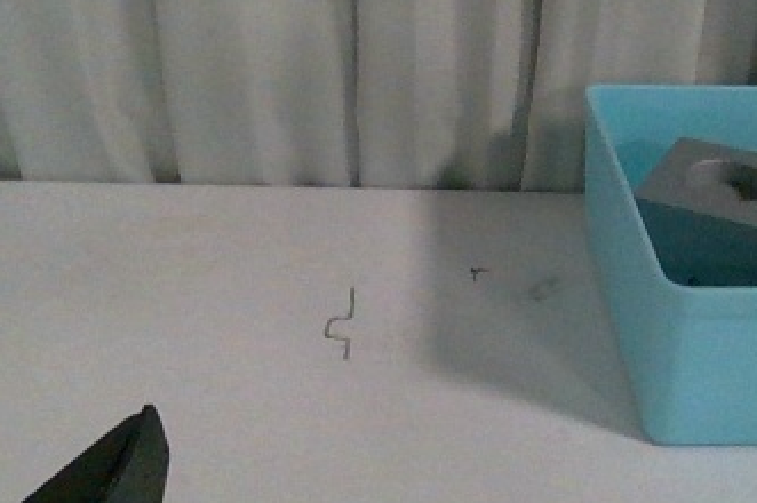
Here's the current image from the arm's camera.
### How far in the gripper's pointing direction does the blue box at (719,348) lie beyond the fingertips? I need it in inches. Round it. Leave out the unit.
10

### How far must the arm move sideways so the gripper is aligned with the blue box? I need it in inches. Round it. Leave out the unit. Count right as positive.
5

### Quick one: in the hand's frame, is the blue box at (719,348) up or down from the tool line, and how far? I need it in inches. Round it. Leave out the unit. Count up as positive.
-7

